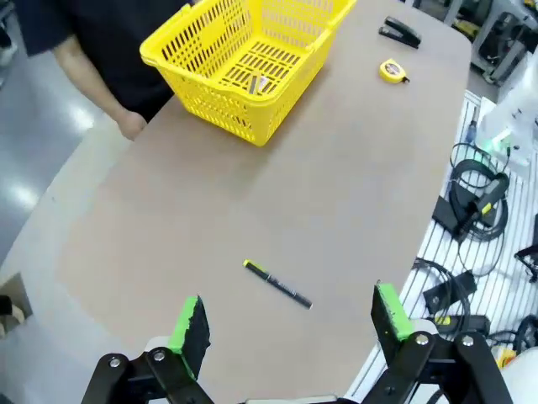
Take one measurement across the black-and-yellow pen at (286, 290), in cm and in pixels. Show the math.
Actual size ≈ 13.2 cm
Endpoints: (244, 262), (311, 306)
Apparent size = √((311 − 244)² + (306 − 262)²) = 80 px
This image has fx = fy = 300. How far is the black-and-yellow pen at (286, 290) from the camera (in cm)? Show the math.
Depth = focal length × actual size / apparent size = 300 × 13.2 / 80 = 49.5 cm
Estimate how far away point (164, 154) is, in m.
0.575
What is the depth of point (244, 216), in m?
0.532
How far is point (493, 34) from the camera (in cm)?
173.4
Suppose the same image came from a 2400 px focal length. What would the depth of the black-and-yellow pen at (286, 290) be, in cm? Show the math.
Depth = focal length × actual size / apparent size = 2400 × 13.2 / 80 = 396.0 cm
